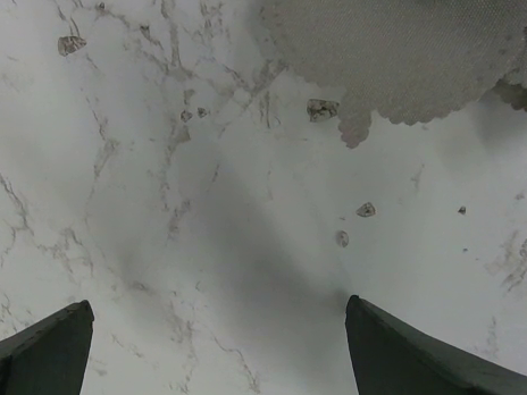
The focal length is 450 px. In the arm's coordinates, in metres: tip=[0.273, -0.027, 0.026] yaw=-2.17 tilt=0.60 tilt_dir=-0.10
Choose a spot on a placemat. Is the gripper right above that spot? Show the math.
Placemat: pixel (420, 50)
Where the gripper would land: (231, 292)
Offset right in the image ≈ 0.052 m
Offset up in the image ≈ 0.078 m
Image right, in the arm's axes = (cos(yaw), sin(yaw)) = (cos(-2.17), sin(-2.17)) = (-0.564, -0.826)
Image up, in the arm's axes = (-sin(yaw), cos(yaw)) = (0.826, -0.564)
Move = offset right * image right + offset up * image up = 0.052 * (-0.564, -0.826) + 0.078 * (0.826, -0.564) = (0.035, -0.087) m
Target = tip + move = (0.273, -0.027) + (0.035, -0.087) = (0.308, -0.114) m
Distance to move = sqrt(0.035^2 + (-0.087)^2) = 0.094 m
Lined up (within 0.02 m)? 0.094 >= 0.02, so no
